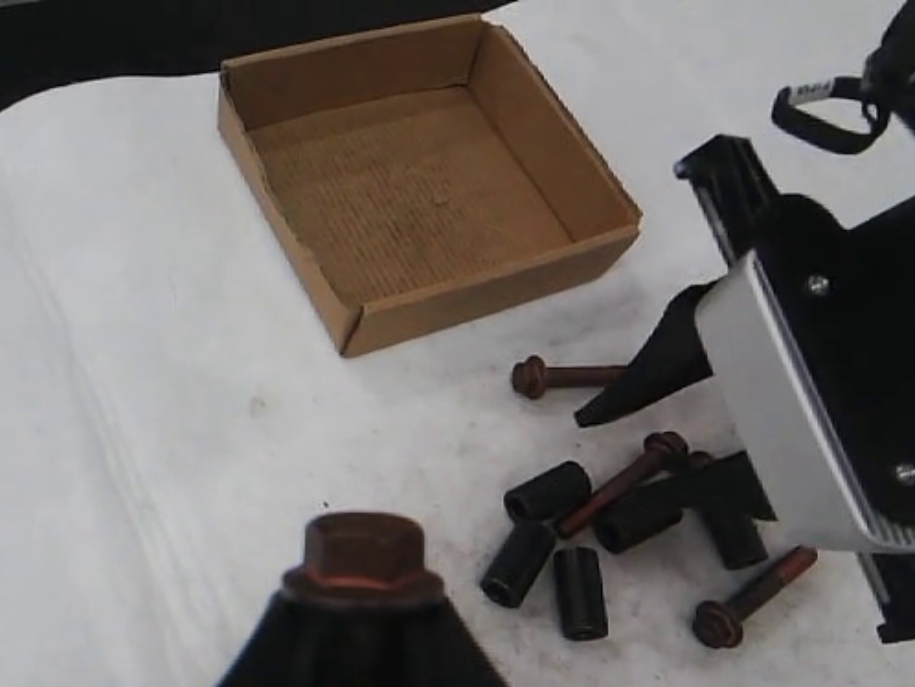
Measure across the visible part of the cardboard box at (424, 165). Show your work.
True size ≈ 16.5 cm
Opposite edges: (267, 217), (571, 118)
Apparent size = sqrt((571 - 267)^2 + (217 - 118)^2) = 320 px
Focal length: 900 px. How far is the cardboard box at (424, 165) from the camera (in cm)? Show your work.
Depth = focal length * true size / apparent size = 900 * 16.5 / 320 = 46.4 cm
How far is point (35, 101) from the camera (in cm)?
44.7
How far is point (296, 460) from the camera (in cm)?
37.9
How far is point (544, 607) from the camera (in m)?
0.367
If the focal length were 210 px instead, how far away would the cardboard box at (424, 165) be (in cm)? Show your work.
Depth = focal length * true size / apparent size = 210 * 16.5 / 320 = 10.8 cm
